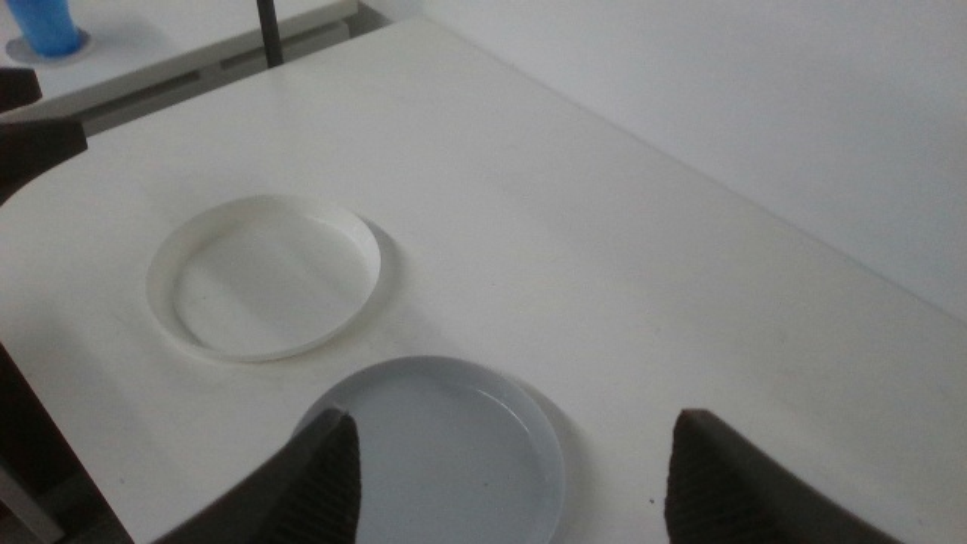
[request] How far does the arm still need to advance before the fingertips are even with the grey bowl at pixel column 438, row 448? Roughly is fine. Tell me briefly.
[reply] About 31 cm along the axis.
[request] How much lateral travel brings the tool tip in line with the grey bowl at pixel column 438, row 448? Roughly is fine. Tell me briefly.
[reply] My estimate is 4 cm to the left.
